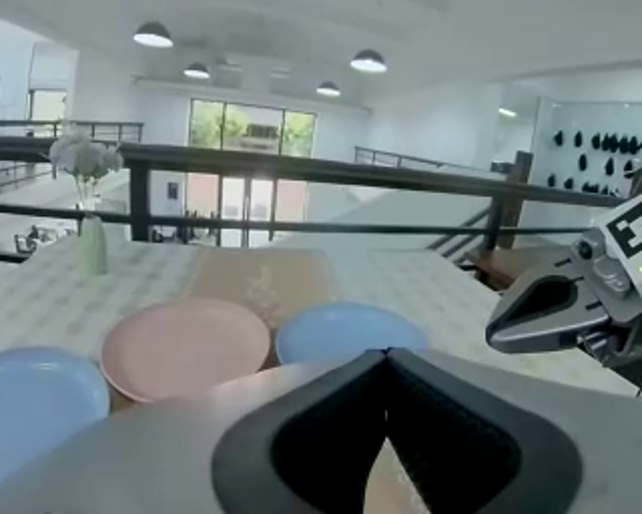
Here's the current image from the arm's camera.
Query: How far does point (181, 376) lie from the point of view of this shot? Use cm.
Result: About 43.2 cm from the camera.
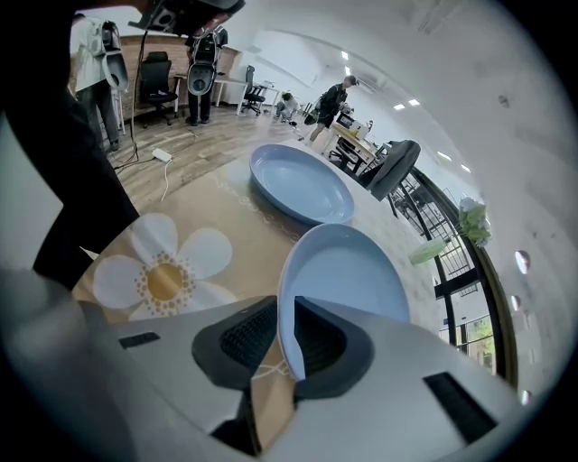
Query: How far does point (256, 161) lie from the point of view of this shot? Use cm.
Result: About 26.0 cm from the camera.
